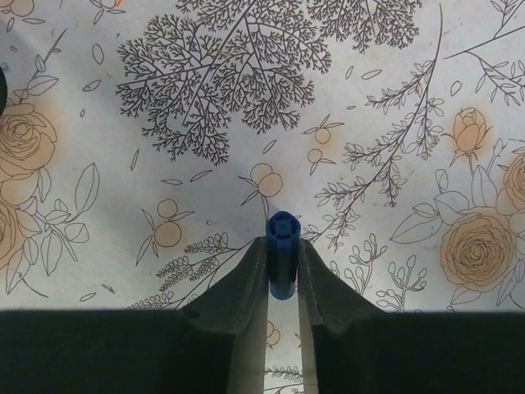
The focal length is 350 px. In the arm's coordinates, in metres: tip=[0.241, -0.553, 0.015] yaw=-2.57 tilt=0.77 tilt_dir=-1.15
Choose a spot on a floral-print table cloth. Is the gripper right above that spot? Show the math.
Floral-print table cloth: pixel (422, 122)
Spot straight below the gripper: (285, 245)
Offset right in the image ~ 0.061 m
Offset up in the image ~ 0.052 m
Image right, in the arm's axes = (cos(yaw), sin(yaw)) = (cos(-2.57), sin(-2.57)) = (-0.841, -0.541)
Image up, in the arm's axes = (-sin(yaw), cos(yaw)) = (0.541, -0.841)
Move = offset right * image right + offset up * image up = 0.061 * (-0.841, -0.541) + 0.052 * (0.541, -0.841) = (-0.023, -0.077) m
New position = tip + move = (0.241, -0.553) + (-0.023, -0.077) = (0.218, -0.630) m
Length of the move = sqrt((-0.023)**2 + (-0.077)**2) = 0.080 m
Lined up (within 0.02 m)? 0.080 >= 0.02, so no
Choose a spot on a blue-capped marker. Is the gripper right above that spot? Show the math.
Blue-capped marker: pixel (282, 229)
Spot straight below the gripper: (285, 245)
Offset right in the image ~ -0.004 m
Offset up in the image ~ 0.011 m
Image right, in the arm's axes = (cos(yaw), sin(yaw)) = (cos(-2.57), sin(-2.57)) = (-0.841, -0.541)
Image up, in the arm's axes = (-sin(yaw), cos(yaw)) = (0.541, -0.841)
Move = offset right * image right + offset up * image up = -0.004 * (-0.841, -0.541) + 0.011 * (0.541, -0.841) = (0.009, -0.007) m
New position = tip + move = (0.241, -0.553) + (0.009, -0.007) = (0.250, -0.560) m
Length of the move = sqrt(0.009**2 + (-0.007)**2) = 0.011 m
Lined up (within 0.02 m)? 0.011 < 0.02, so yes
